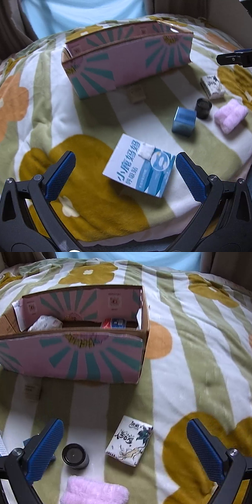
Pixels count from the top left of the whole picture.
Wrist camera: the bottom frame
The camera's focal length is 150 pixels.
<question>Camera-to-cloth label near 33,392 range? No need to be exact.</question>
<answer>230mm.</answer>
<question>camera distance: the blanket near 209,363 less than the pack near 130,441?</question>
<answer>No</answer>
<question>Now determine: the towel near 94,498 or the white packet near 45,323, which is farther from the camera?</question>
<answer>The white packet.</answer>
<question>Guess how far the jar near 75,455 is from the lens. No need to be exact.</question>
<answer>Its depth is about 180mm.</answer>
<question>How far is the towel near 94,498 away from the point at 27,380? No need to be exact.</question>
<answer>Estimated: 250mm.</answer>
